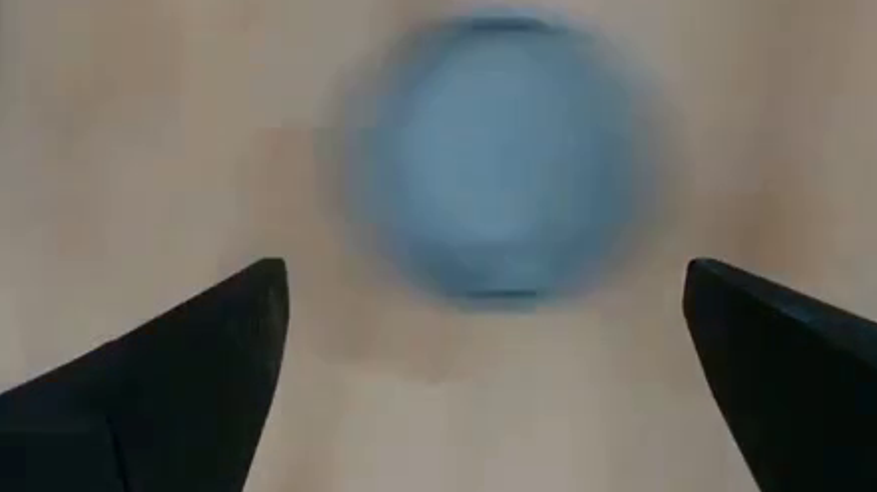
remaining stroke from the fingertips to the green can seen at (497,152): 10.8 cm
